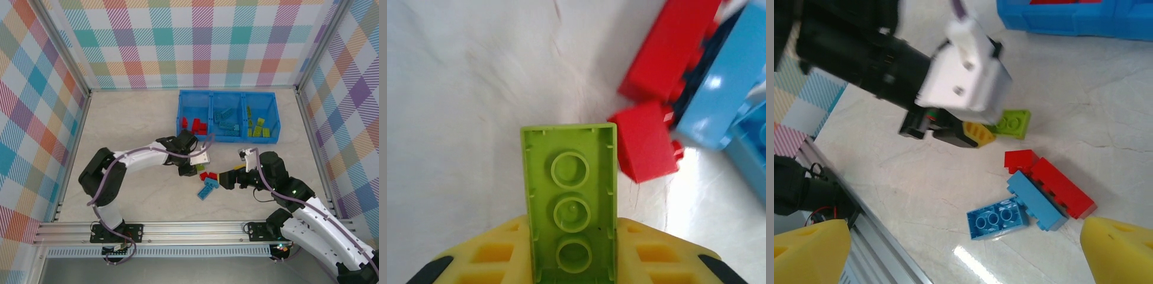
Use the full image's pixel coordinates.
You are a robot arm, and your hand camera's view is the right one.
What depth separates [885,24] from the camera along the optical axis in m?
0.17

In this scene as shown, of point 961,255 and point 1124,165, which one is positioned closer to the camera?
point 1124,165

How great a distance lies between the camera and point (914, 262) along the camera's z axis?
31.8cm

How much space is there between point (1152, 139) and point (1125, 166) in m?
0.04

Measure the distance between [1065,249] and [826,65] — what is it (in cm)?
27.1

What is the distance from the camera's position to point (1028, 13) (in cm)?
29.7

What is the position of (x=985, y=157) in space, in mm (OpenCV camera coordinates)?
(34, 19, 318)

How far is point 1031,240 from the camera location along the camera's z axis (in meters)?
0.25

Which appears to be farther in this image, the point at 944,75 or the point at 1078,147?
the point at 1078,147

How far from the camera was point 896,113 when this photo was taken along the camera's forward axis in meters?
0.48

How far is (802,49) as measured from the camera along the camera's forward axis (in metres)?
0.17

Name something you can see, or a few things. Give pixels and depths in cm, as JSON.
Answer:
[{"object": "long red brick", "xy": [1061, 188], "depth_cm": 22.0}, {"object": "small red brick", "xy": [1022, 158], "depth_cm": 25.4}, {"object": "short blue brick", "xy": [997, 219], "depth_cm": 25.1}, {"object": "long light blue brick", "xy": [1034, 204], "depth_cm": 22.8}]

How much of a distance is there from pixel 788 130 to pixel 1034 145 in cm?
69.1

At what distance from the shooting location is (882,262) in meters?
0.35

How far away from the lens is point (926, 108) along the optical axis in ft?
0.68

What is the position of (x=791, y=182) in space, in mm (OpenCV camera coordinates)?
(-285, 68, 387)

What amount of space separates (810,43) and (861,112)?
1.342 feet

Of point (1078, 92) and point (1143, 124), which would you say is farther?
point (1078, 92)
